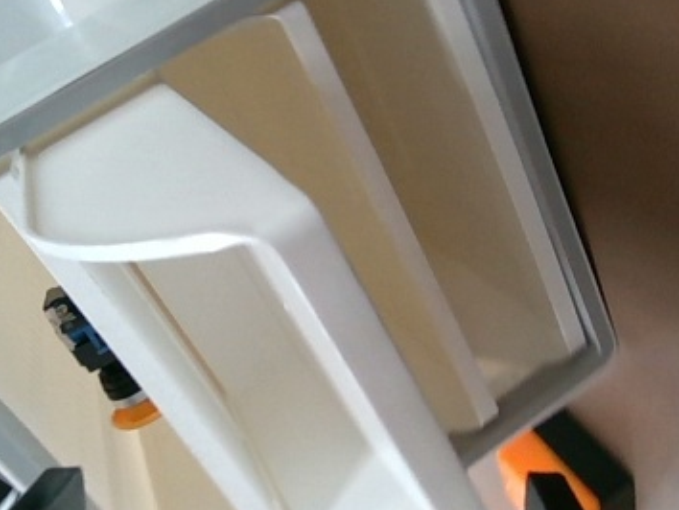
Question: Which has the larger depth value, point x=576, y=23 or the drawer at pixel x=307, y=319? Use a full sentence.
Answer: For point x=576, y=23 versus the drawer at pixel x=307, y=319, the deeper object is point x=576, y=23.

Question: Tell me how far into the scene point x=649, y=422 sits, measured from the camera. Roughly is fine. Use a full sentence.
Answer: Point x=649, y=422 appears at a camera distance of 446mm.

Question: What's the camera depth reading for point x=639, y=196? Roughly is fine. Use a full sentence.
Answer: From where the picture was taken, point x=639, y=196 is about 327mm away.

Question: Verify: point x=177, y=376 has smaller depth from the camera than point x=275, y=499.
Answer: yes

Question: How far do you reckon the drawer at pixel x=307, y=319 is from point x=639, y=196? Roughly is fine. Use a full sentence.
Answer: As the crow flies, the drawer at pixel x=307, y=319 to point x=639, y=196 is 221mm.

